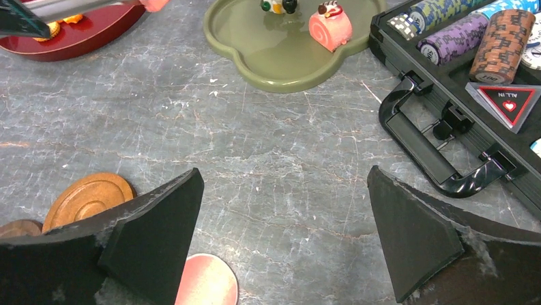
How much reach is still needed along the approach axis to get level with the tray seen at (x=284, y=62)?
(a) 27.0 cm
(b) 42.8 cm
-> (a)
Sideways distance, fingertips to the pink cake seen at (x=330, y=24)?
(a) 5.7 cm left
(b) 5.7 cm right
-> (b)
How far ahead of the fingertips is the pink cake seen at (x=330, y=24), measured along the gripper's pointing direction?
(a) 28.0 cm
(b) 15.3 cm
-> (a)
